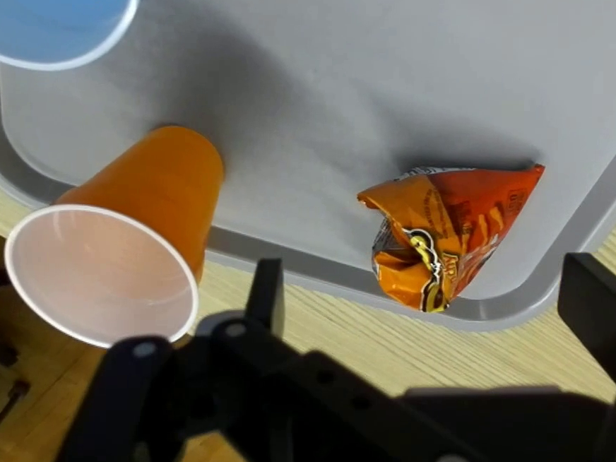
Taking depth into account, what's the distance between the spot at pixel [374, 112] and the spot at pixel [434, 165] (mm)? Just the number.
52

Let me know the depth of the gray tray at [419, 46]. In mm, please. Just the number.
283

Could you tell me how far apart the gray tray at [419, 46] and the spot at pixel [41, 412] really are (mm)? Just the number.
2032

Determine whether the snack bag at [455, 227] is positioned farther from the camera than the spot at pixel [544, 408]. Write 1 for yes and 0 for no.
1

